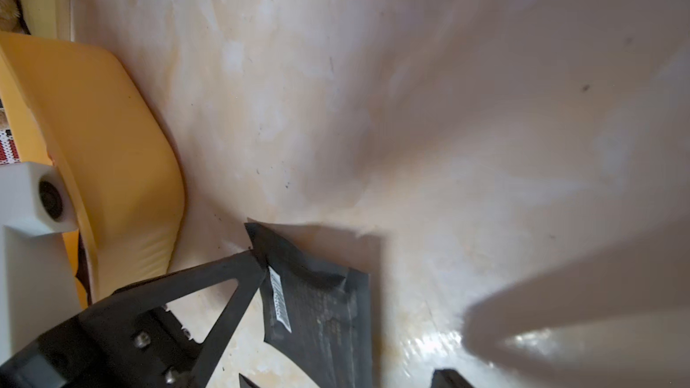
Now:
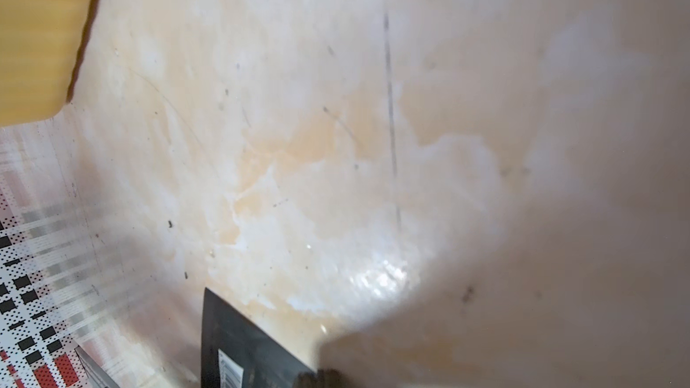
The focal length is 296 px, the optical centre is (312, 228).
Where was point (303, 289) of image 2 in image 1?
[260, 363]
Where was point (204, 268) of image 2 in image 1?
[228, 364]
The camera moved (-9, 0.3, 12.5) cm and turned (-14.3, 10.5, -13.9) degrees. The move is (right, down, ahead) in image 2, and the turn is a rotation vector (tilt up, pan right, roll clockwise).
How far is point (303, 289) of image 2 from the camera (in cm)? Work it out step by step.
Same point in image 1: (260, 363)
Lens distortion: small, but non-square pixels can throw off triangulation
Depth by eye ≈ 9.3 cm
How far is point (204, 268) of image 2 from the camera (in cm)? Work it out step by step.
Same point in image 1: (228, 364)
Lens distortion: small, but non-square pixels can throw off triangulation
Depth by eye ≈ 13.0 cm
